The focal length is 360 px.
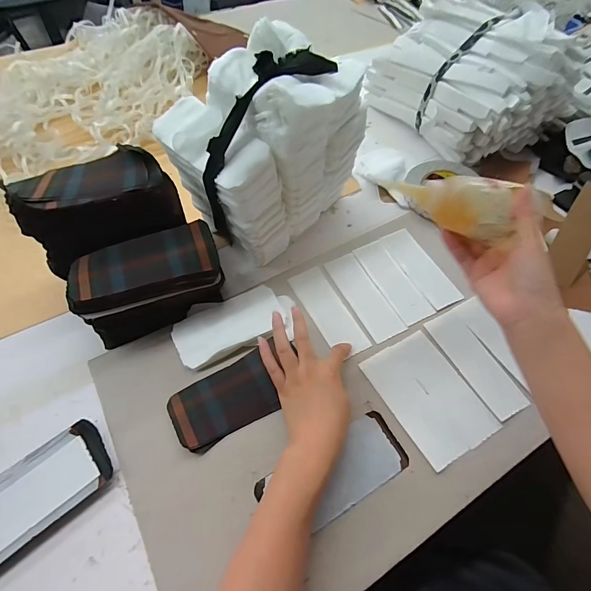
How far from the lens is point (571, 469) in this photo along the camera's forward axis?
1.102 feet

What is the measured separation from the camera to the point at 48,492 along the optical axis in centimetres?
36.8

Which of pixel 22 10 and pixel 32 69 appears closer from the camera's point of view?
pixel 32 69

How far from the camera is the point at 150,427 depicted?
415 millimetres

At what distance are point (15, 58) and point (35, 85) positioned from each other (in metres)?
0.155

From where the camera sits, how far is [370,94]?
0.757 m

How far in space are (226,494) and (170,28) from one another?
2.851 ft

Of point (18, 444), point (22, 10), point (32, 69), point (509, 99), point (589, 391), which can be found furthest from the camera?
point (22, 10)

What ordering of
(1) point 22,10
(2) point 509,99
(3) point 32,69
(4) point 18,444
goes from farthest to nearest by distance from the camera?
(1) point 22,10, (3) point 32,69, (2) point 509,99, (4) point 18,444

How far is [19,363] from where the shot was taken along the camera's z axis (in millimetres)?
456

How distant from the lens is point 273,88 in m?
0.367

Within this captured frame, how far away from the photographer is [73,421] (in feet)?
1.393

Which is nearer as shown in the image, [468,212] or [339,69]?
[468,212]

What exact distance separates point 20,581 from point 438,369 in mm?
497

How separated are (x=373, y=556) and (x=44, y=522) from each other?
0.329 m

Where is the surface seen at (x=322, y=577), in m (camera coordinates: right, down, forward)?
(0.026, 0.272, 0.346)

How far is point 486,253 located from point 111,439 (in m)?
0.477

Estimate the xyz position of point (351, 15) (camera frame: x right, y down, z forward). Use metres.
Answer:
(0.160, -0.804, 1.027)

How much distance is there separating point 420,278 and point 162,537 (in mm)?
454

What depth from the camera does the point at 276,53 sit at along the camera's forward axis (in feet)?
1.378

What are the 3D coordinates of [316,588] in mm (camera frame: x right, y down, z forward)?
(20, 278, 340)

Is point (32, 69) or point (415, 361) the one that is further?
point (32, 69)

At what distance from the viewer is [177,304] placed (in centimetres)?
49.1
